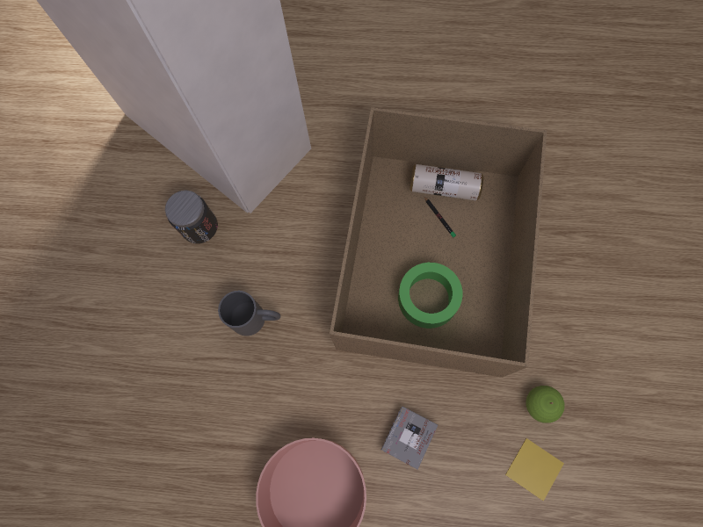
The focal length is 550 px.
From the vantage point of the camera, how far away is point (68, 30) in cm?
85.9

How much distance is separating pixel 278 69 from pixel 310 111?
31.0 centimetres

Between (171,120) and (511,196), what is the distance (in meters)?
0.638

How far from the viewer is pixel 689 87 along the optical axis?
1.132 meters

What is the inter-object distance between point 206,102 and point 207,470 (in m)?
0.612

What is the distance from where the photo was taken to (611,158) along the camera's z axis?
1.091 metres

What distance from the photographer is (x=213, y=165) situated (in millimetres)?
931

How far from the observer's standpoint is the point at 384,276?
103.3cm

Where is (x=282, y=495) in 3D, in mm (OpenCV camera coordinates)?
(-116, 393, 927)

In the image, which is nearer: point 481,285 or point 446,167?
point 481,285

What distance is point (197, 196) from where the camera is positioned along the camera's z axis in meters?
0.987

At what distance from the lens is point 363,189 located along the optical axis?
3.242ft

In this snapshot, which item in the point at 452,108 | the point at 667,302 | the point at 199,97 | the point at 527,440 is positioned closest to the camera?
the point at 199,97

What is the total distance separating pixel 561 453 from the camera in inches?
36.81

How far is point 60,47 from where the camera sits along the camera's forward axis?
1214 millimetres

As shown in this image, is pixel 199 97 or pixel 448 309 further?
pixel 448 309

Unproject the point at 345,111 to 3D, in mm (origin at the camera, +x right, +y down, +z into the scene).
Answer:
(-12, -315, 1142)

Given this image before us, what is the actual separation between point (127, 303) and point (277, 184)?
0.365 meters

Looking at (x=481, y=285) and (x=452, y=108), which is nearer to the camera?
(x=481, y=285)

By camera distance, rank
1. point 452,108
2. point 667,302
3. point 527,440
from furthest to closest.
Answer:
point 452,108 > point 667,302 > point 527,440

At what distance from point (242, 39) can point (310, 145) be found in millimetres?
393

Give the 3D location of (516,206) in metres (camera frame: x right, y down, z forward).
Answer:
(0.317, -0.109, 1.056)

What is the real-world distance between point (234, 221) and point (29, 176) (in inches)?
17.40
